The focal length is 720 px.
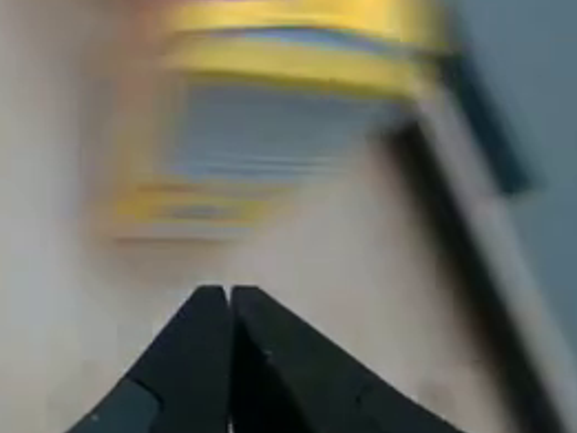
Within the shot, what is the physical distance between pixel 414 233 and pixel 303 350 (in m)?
0.336

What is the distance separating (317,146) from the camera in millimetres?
139

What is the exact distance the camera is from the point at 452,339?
40.6cm

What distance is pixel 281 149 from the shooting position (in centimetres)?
13.9

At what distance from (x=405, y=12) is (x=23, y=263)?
0.452 feet

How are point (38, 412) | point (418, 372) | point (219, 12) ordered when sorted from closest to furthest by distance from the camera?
point (219, 12) → point (38, 412) → point (418, 372)

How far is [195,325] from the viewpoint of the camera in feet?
0.288

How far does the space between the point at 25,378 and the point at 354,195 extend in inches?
9.75

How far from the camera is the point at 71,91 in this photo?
22.0 cm

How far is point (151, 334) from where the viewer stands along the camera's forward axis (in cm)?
20.9

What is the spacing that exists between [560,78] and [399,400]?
5.340 feet

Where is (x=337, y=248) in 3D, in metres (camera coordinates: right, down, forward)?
(0.024, 0.017, 0.396)

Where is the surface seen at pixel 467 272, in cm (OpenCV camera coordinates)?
(9.4, 3.0, 41.2)

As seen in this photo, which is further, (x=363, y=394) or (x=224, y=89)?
(x=224, y=89)

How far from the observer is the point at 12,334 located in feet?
0.642

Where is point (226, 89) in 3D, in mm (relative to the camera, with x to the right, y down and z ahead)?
(-10, -20, 112)

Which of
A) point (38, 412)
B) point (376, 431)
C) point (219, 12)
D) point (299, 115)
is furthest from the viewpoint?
point (38, 412)

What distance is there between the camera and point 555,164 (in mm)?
1526

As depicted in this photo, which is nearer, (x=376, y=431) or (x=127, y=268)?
(x=376, y=431)

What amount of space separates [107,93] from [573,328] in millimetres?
1374

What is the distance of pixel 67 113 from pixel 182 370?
0.161m

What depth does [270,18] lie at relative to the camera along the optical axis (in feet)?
0.343

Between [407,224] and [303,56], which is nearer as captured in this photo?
[303,56]
